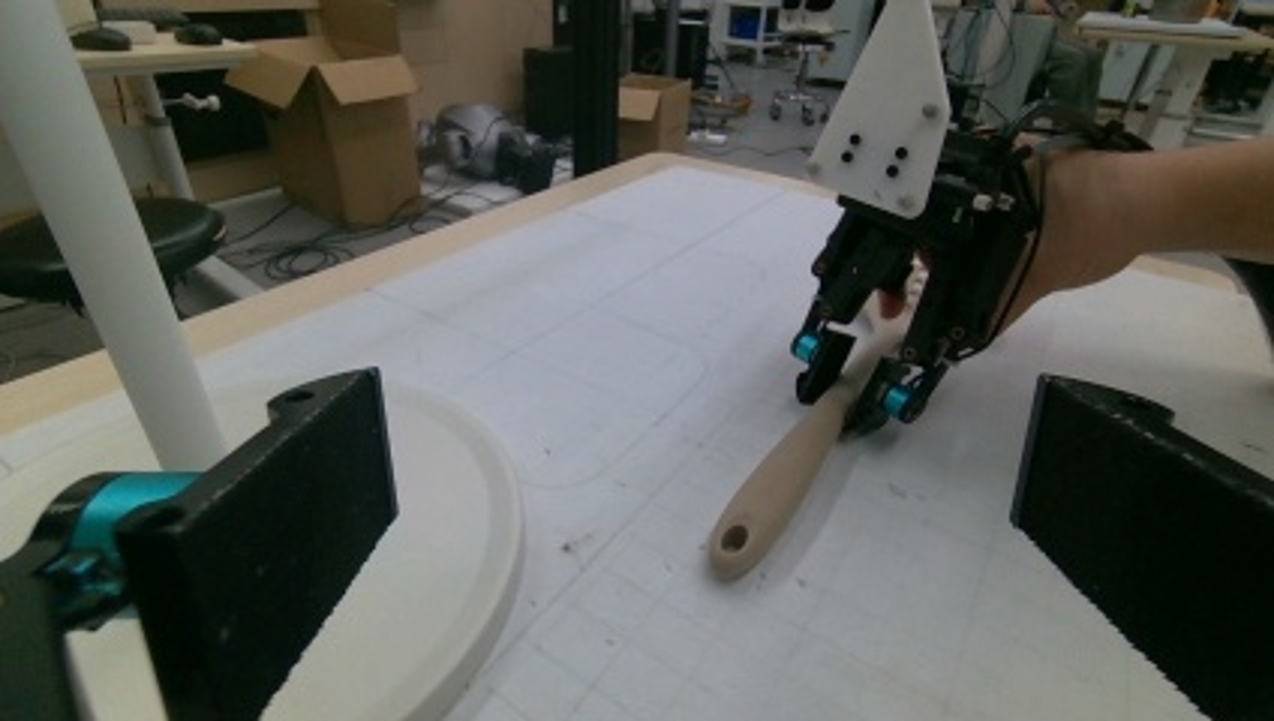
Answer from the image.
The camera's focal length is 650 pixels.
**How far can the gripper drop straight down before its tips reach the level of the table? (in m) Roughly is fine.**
The drop is 0.13 m.

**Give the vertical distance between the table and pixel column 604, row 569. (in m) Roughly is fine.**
Its height is 0.00 m.

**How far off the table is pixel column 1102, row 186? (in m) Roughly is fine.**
Its height is 0.12 m.

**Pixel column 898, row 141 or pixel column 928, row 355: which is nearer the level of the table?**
Pixel column 928, row 355 is lower.

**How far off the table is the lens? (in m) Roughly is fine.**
It's 0.20 m up.

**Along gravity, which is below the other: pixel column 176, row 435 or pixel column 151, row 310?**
It's pixel column 176, row 435.

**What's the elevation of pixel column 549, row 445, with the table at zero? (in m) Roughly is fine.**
Its height is 0.00 m.

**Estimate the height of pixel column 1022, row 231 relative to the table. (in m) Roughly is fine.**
Its height is 0.11 m.

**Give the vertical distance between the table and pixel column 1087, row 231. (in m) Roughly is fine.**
It's 0.10 m up.

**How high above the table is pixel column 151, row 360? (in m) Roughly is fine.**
Its height is 0.09 m.

